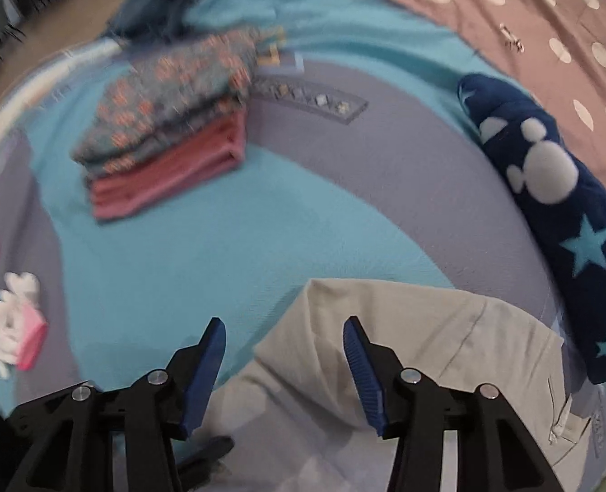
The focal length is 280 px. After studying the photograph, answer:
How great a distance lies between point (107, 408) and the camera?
5.7 centimetres

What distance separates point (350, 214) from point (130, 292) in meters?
0.18

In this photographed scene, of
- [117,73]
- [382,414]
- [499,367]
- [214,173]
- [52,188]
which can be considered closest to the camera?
[382,414]

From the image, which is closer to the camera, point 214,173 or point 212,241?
point 212,241

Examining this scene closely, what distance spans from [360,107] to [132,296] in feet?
0.86

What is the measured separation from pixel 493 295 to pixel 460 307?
0.132ft

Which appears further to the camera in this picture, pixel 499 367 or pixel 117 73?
pixel 117 73

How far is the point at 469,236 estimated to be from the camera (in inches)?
7.12

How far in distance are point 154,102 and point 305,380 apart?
0.908ft

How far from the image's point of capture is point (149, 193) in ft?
0.78

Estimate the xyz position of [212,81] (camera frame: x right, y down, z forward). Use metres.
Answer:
(-0.074, -0.139, 0.194)

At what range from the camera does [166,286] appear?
188mm

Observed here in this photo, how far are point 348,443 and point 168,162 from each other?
262 millimetres

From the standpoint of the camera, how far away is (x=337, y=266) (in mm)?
169

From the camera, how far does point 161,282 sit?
19.0 cm

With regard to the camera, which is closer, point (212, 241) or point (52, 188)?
point (212, 241)

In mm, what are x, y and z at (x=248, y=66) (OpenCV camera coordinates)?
(-43, -151, 195)

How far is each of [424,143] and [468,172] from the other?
47 millimetres

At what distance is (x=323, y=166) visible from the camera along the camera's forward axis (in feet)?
0.69

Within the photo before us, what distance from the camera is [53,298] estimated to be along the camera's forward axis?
0.691 ft

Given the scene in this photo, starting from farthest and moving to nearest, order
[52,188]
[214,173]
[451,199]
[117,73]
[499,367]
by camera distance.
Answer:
1. [117,73]
2. [52,188]
3. [214,173]
4. [451,199]
5. [499,367]

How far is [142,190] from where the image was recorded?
0.24m

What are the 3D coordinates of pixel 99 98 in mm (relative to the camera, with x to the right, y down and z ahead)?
(-320, -241, 308)
